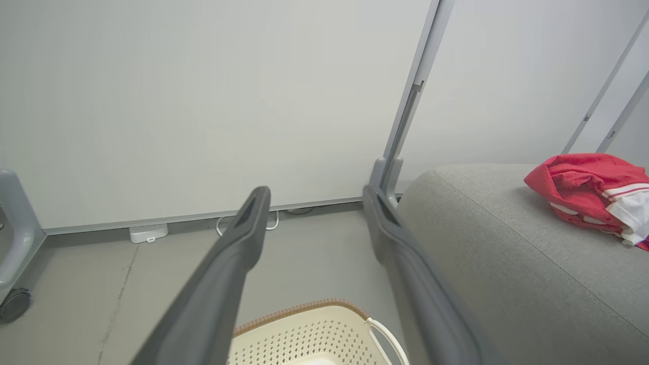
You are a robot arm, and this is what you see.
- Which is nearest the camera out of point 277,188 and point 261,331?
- point 261,331
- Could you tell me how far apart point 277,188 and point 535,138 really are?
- 1178 mm
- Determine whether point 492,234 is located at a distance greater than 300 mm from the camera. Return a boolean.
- true
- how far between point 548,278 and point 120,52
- 813 mm
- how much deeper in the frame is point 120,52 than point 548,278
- 100 mm
